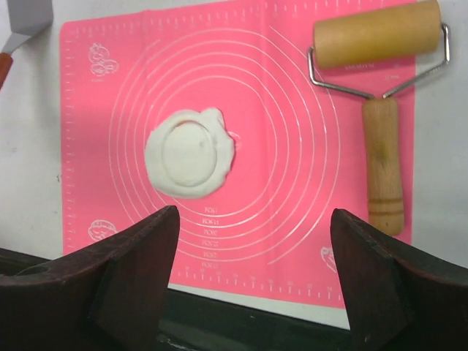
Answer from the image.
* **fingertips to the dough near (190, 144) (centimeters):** 20.1
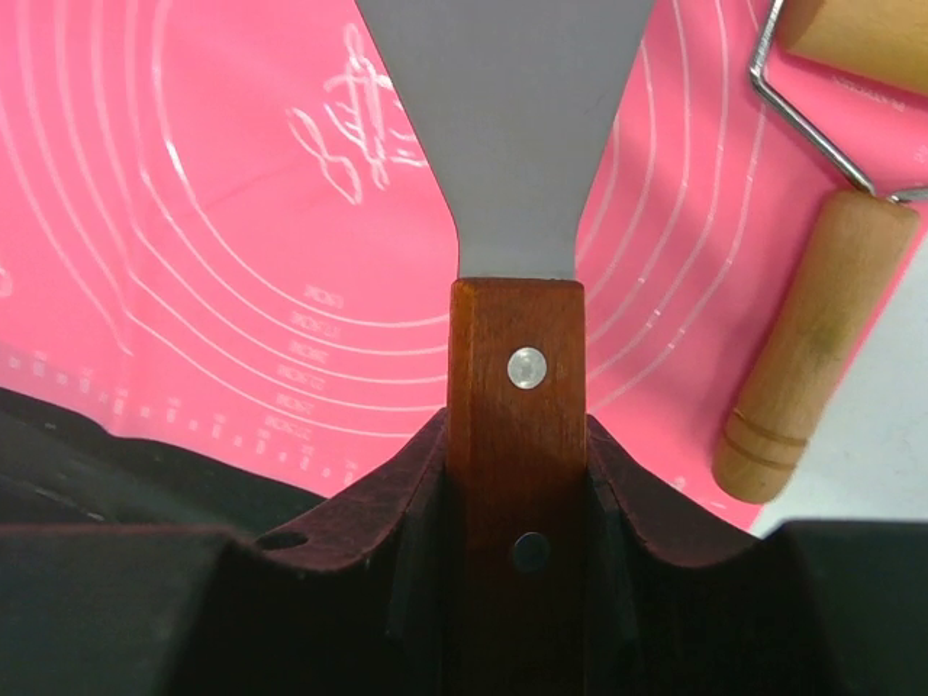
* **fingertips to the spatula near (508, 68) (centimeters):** 7.9
